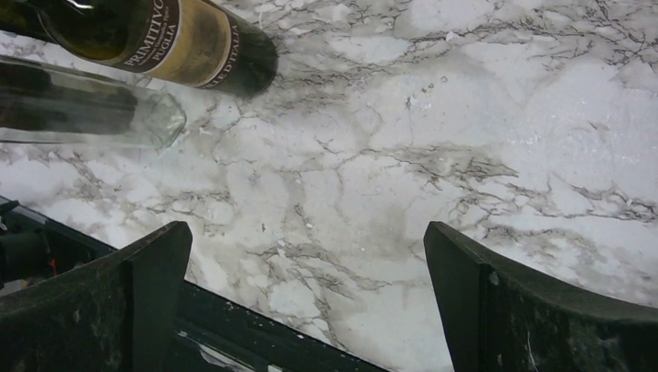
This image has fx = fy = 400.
Distance from camera to the spot at column 400, row 145: does it exceed 0.1 metres? Yes.
The spot at column 428, row 199 is it farther from camera than the spot at column 30, row 246? No.
Depth reading at the spot at column 397, row 87? In m, please. Just the number. 0.36
Need the closer of the spot at column 440, row 278 and the spot at column 532, row 337 to the camera. spot at column 532, row 337
Straight-line distance, the spot at column 397, row 87 to the spot at column 428, row 199? In m, please. Just the number. 0.10
What's the camera depth reading for the spot at column 471, row 42? In m, please. Just the number. 0.34
Any idea how far the spot at column 30, row 246 is from the spot at column 532, row 337? In m, please. Just the number. 0.63
